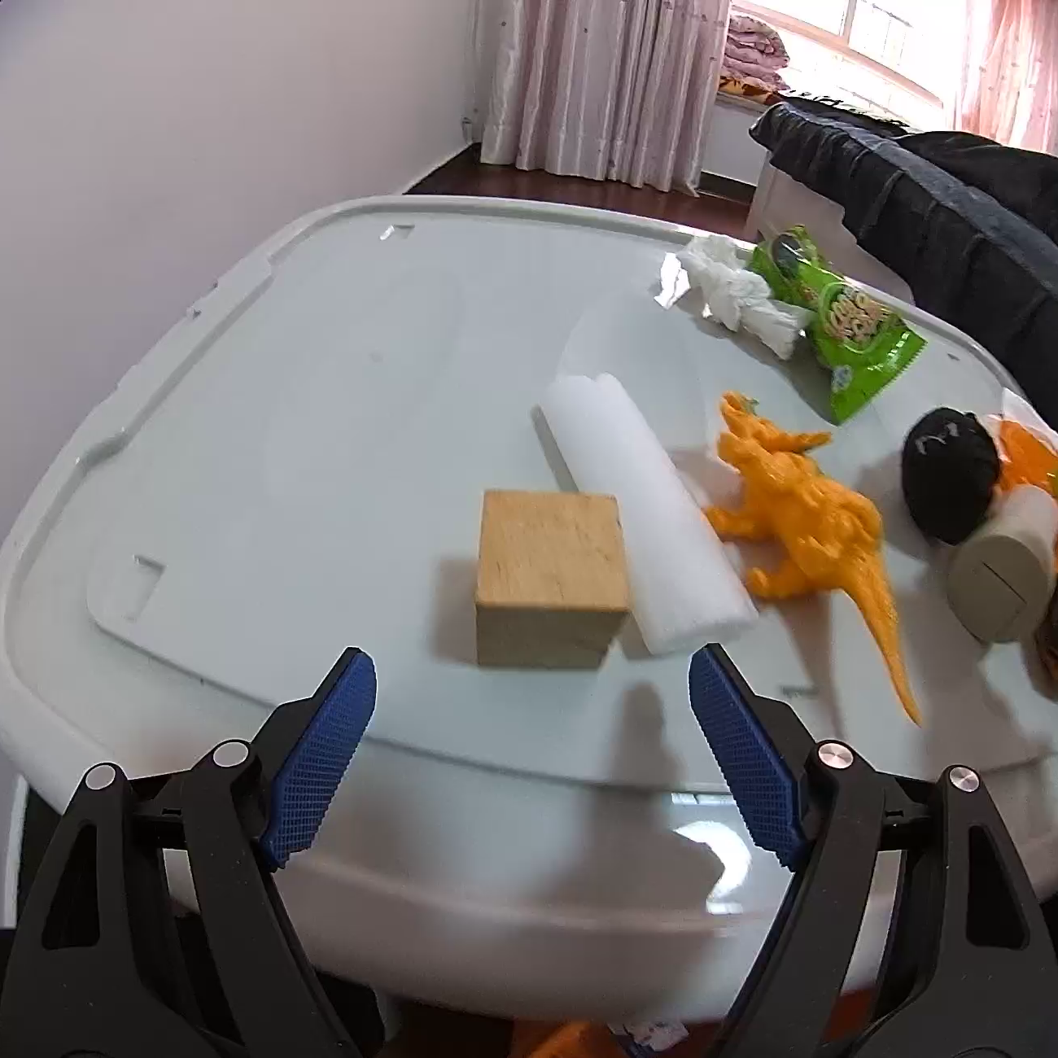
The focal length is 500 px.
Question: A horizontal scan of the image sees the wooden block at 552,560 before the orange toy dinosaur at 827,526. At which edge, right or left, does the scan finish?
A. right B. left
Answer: A.

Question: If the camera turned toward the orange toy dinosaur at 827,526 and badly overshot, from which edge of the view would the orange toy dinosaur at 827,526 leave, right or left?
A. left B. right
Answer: A.

